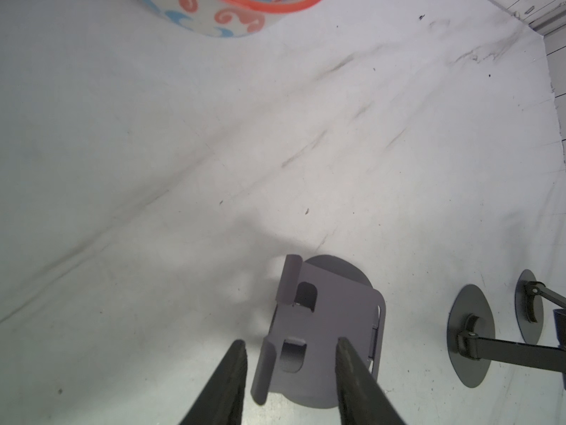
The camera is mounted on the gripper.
### Compute the depth of the black stand at pixel column 470, row 334 in camera coordinates.
21.3 centimetres

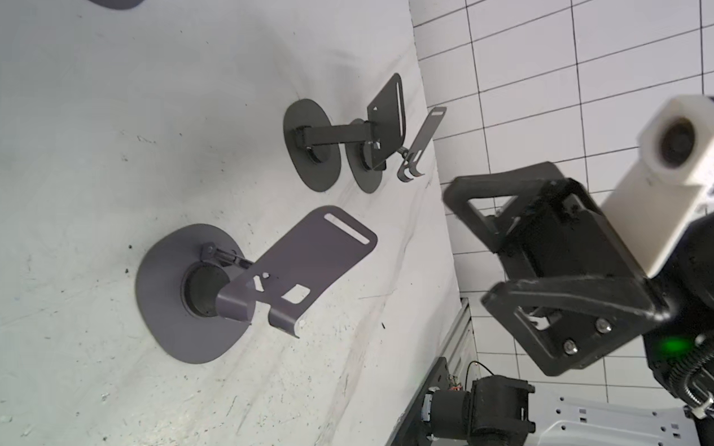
### Compute the depth of the spot at column 484, row 80 in camera coordinates.
68.5 centimetres

